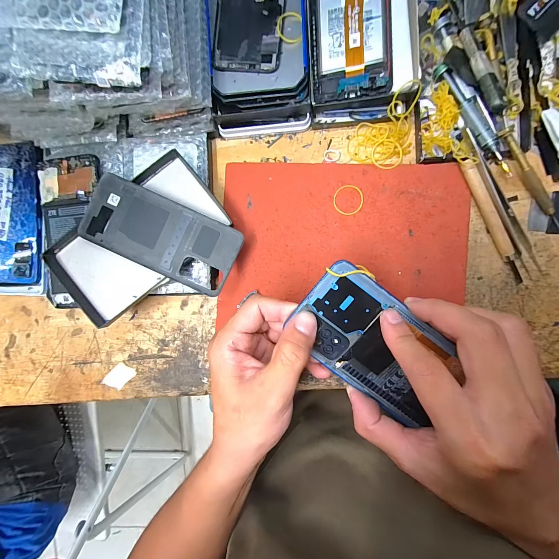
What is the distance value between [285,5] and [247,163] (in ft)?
0.477

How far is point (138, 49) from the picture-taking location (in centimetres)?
18.8

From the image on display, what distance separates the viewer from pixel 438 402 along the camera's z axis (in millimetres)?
153

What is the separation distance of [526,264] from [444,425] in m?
0.214

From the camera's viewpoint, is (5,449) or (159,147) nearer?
(159,147)

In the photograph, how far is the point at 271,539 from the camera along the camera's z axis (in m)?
0.234

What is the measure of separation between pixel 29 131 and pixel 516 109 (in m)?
0.473

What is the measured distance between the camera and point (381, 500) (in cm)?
24.4

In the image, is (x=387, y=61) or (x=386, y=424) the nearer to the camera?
(x=386, y=424)

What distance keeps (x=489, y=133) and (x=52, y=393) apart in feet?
1.780

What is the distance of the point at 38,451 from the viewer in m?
0.521

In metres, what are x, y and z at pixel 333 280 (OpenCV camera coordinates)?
(0.038, 0.001, 0.196)

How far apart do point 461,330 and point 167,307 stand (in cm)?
28.5

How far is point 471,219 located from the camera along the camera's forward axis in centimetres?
27.7

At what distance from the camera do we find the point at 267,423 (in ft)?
0.595

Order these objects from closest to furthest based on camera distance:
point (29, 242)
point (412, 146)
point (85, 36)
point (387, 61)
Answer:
point (85, 36), point (387, 61), point (412, 146), point (29, 242)

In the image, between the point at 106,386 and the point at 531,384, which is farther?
the point at 106,386

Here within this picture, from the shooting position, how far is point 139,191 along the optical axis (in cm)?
28.0

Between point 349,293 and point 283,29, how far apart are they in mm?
262

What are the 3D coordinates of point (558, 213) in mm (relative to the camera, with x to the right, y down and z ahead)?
(262, -62, 262)

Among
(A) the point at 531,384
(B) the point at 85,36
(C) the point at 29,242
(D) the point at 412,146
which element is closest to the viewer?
(A) the point at 531,384

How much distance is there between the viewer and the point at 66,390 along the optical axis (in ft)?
1.087

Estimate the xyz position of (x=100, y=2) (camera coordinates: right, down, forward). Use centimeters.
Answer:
(-11.0, -17.0, 17.2)
